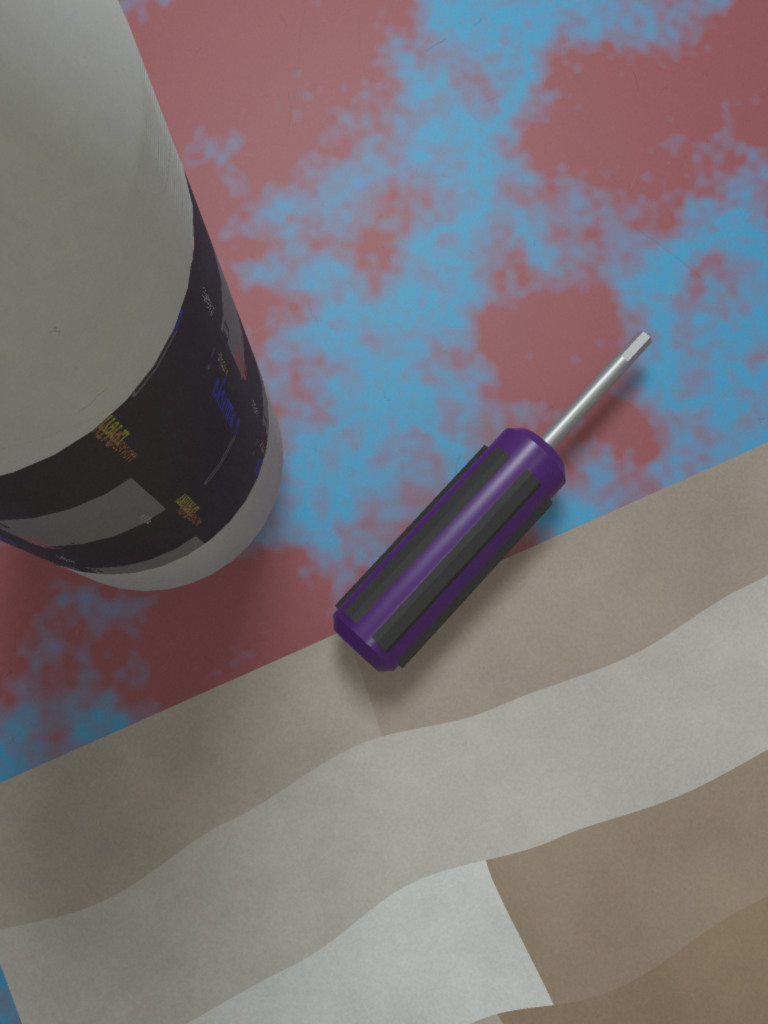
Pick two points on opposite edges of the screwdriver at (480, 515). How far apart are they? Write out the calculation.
Actual size: about 11.9 cm
Endpoints: (356, 650), (648, 336)
Size in the image = sqrt((648 - 356)^2 + (650 - 336)^2) = 429 px
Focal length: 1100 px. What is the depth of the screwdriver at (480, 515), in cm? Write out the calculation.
Distance from the camera = focal length * actual size / size in the image = 1100 * 11.9 / 429 = 30.5 cm
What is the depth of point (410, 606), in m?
0.285
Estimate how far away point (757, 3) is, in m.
0.341
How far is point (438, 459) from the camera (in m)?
0.316
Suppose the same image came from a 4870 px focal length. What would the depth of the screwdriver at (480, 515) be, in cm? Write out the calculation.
Distance from the camera = focal length * actual size / size in the image = 4870 * 11.9 / 429 = 135.1 cm
